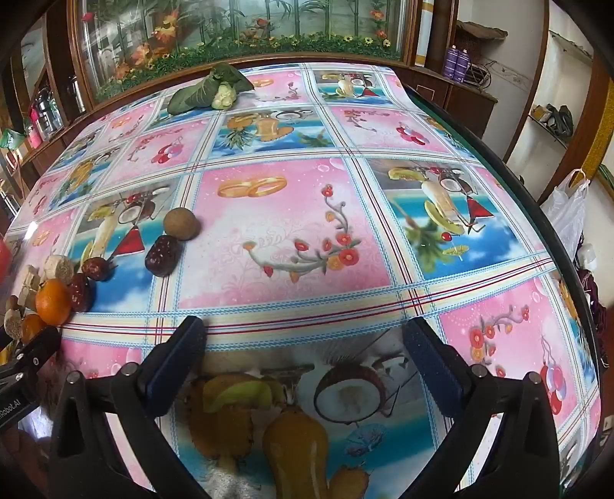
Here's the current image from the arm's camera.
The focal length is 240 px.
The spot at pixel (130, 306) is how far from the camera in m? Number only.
0.116

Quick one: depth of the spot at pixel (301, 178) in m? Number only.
0.182

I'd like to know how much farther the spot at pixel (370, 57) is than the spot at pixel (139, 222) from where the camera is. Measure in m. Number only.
0.704

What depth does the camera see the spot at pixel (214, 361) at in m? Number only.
0.102

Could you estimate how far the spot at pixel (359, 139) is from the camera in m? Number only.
0.229

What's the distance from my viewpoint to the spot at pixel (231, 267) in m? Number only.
0.134

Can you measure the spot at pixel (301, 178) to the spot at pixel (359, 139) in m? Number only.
0.100

